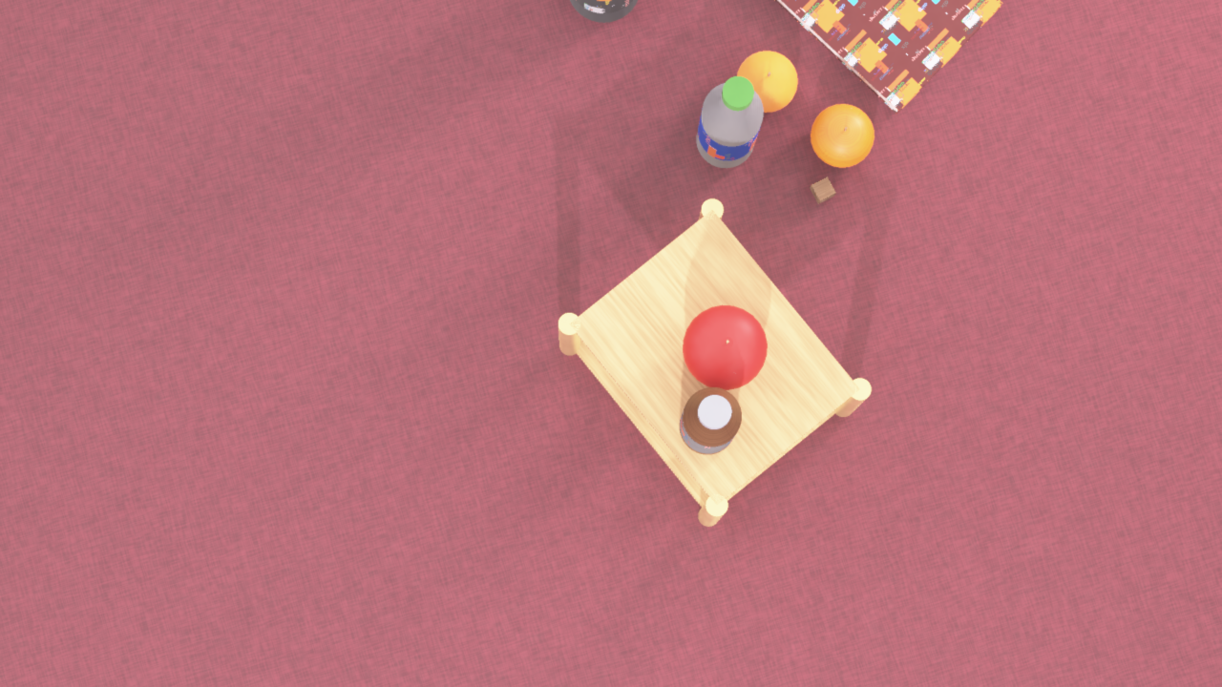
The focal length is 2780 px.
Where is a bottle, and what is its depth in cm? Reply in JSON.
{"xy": [710, 421], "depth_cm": 250.2}
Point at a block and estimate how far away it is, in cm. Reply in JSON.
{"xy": [822, 190], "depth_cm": 282.9}
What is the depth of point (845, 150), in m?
2.80
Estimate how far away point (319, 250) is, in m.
2.83
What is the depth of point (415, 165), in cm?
284.7
